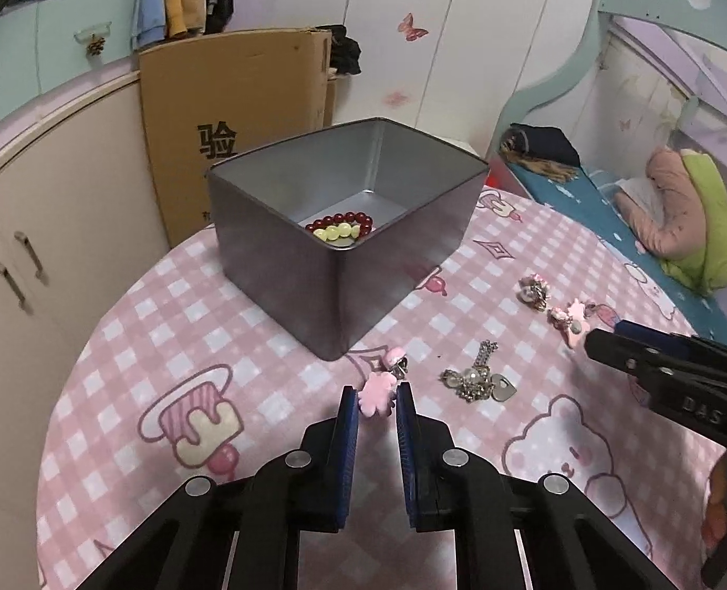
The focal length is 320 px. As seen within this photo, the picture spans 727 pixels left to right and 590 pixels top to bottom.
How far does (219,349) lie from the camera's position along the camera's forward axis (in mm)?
149

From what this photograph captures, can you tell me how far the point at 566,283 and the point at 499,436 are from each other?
0.155 m

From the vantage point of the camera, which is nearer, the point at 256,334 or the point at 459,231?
the point at 256,334

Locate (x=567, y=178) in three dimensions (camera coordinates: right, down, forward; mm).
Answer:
(915, -554, 1202)

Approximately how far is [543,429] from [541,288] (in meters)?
0.097

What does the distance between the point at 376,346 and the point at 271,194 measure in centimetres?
10.9

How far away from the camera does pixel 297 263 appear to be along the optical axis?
122 millimetres

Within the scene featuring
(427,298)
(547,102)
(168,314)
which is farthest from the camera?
(547,102)

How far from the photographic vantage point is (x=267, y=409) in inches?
5.22

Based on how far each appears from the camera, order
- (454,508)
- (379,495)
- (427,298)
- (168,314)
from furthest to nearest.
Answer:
1. (427,298)
2. (168,314)
3. (379,495)
4. (454,508)

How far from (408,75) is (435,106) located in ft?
0.635

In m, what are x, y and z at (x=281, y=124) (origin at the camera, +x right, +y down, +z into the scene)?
(-0.192, -0.401, 0.670)

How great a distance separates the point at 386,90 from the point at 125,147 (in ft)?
3.501

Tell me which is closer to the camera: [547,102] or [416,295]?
[416,295]

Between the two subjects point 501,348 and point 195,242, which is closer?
point 501,348

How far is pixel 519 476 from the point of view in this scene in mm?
122

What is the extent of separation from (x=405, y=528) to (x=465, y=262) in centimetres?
17.3

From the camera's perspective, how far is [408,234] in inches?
5.37

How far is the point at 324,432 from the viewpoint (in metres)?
0.088

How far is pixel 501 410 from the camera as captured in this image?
0.146 m

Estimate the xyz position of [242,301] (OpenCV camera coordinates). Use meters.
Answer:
(-0.067, 0.003, 0.172)

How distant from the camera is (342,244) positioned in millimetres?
213

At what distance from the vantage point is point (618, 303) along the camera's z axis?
0.734 ft
